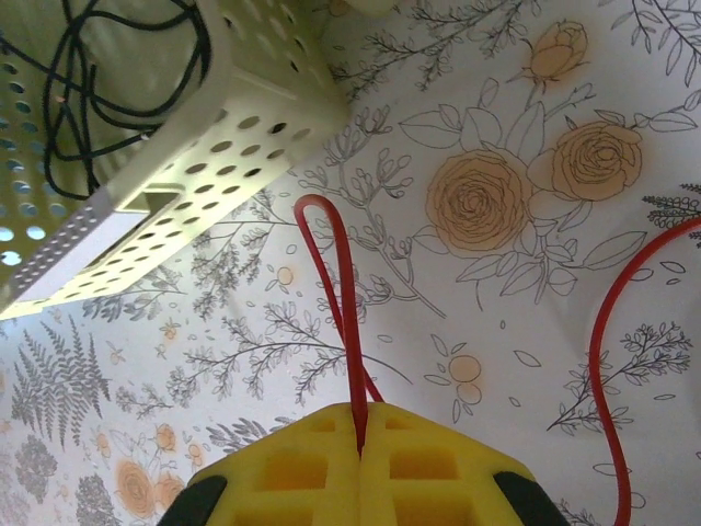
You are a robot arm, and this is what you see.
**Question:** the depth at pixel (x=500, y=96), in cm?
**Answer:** 15.4 centimetres.

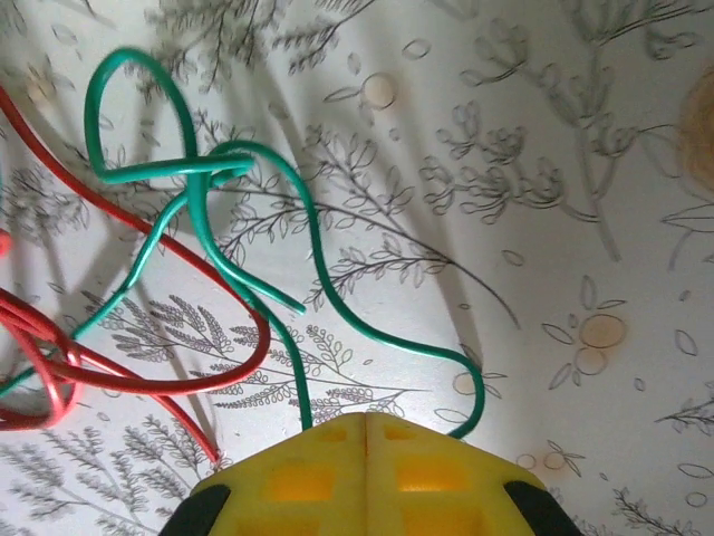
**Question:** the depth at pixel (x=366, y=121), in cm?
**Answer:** 11.7 centimetres.

